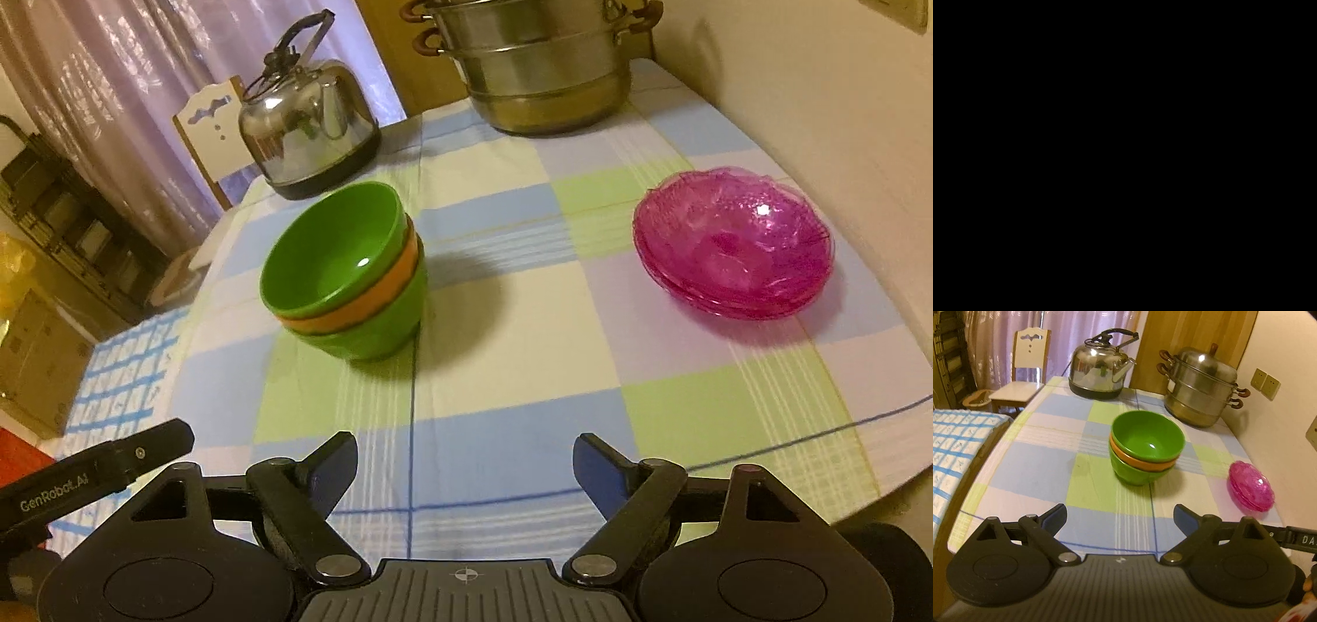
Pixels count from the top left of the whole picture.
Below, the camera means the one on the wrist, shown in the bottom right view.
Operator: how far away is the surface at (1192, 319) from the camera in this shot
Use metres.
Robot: It's 0.534 metres away.
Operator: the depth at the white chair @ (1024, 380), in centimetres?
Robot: It's roughly 149.3 centimetres from the lens.
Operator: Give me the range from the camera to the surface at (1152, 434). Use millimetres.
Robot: Close to 420 millimetres.
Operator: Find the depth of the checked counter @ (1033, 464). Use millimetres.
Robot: Close to 367 millimetres.
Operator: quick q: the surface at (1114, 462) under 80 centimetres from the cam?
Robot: yep
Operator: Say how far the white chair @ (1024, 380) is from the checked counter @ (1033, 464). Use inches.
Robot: Close to 63.2 inches.
